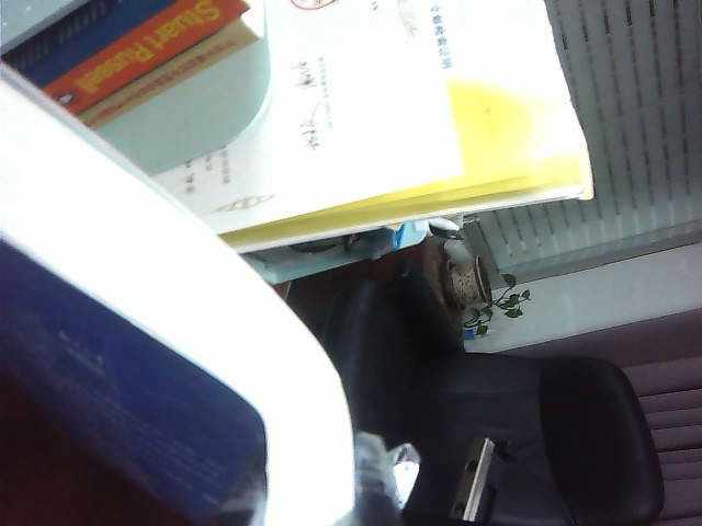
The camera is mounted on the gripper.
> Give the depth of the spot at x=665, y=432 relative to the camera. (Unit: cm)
Its depth is about 132.4 cm.
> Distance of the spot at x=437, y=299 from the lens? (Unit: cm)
Around 149.8 cm.
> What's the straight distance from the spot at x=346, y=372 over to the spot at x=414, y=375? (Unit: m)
Straight line: 0.458 m.
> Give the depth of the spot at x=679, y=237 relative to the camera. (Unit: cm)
It's about 169.5 cm away.
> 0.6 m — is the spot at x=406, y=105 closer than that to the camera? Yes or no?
yes
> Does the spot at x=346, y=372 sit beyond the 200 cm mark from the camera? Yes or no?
no
